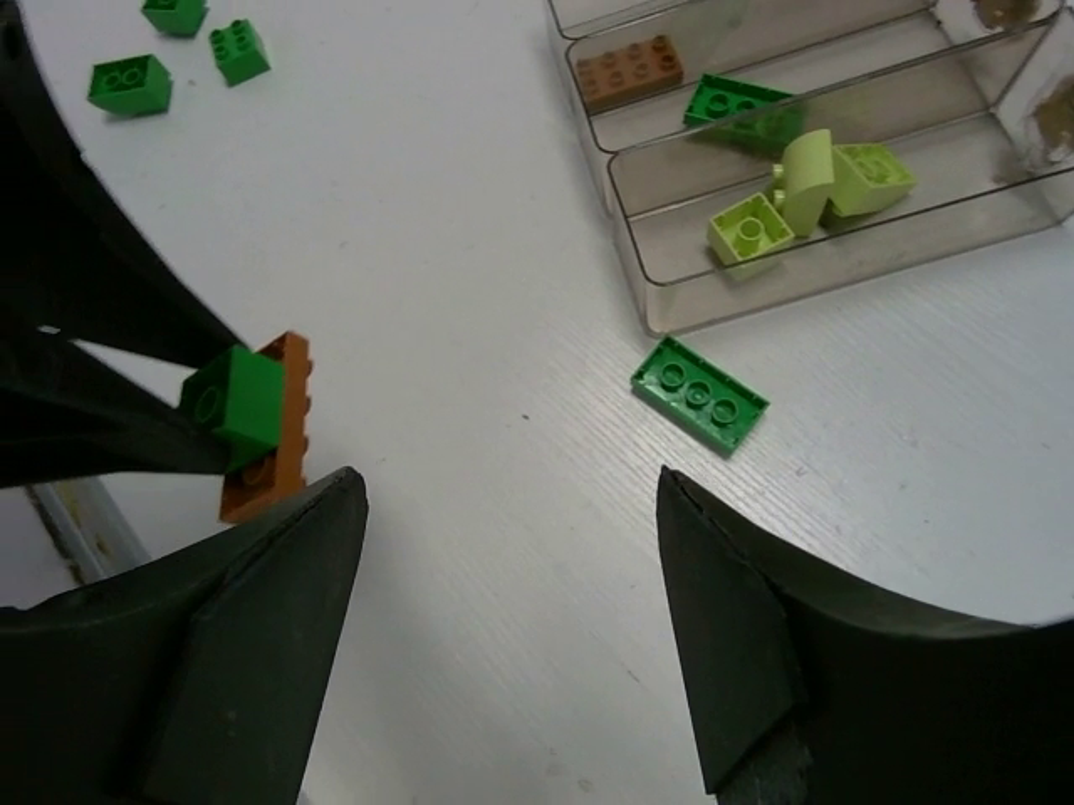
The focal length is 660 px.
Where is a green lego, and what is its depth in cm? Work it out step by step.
Location: (677, 381)
Endpoints: (644, 361), (749, 430)
Apparent span = sqrt((749 - 644)**2 + (430 - 361)**2) = 126 px
Actual span ~ 6.4 cm
Depth = focal length * actual span / apparent span = 660 * 6.4 / 126 = 33.5 cm
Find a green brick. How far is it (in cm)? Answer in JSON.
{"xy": [232, 394], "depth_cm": 20.4}
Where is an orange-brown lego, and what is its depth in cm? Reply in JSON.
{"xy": [643, 67], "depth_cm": 39.9}
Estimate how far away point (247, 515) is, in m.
0.21
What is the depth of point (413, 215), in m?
0.41
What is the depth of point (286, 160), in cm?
43.9
